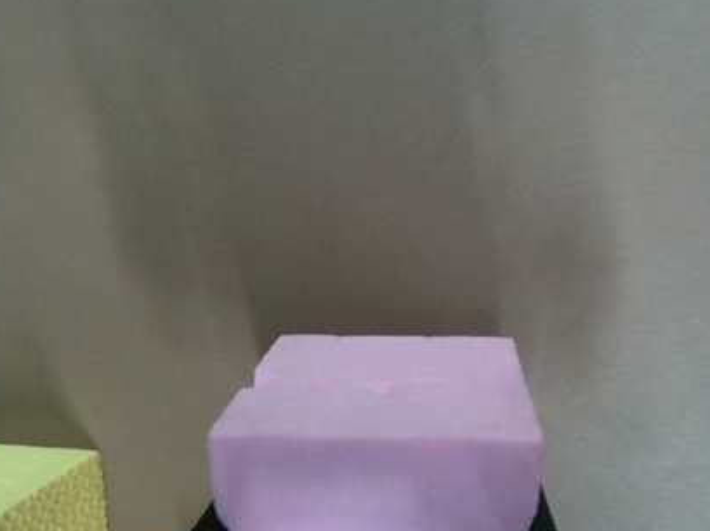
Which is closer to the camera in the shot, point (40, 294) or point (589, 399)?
point (589, 399)

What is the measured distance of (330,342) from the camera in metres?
0.173

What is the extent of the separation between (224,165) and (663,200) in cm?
12.5

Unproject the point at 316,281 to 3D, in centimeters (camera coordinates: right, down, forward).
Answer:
(-1.1, 0.5, 20.2)

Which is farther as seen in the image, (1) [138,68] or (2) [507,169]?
(1) [138,68]

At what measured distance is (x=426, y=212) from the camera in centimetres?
19.0

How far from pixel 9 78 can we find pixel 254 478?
164 mm

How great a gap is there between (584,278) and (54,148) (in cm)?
16.6

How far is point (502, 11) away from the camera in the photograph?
0.176 metres

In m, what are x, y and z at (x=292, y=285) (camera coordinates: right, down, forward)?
(-0.018, 0.006, 0.205)

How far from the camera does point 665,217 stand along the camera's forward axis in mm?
171

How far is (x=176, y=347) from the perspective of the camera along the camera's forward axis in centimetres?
21.9

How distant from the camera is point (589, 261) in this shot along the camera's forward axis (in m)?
0.179

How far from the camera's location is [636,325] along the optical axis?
17.7 centimetres

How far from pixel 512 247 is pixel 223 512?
102 millimetres

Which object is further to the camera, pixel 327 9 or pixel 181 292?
pixel 181 292

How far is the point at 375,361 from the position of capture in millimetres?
157

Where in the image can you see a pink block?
(375,517)
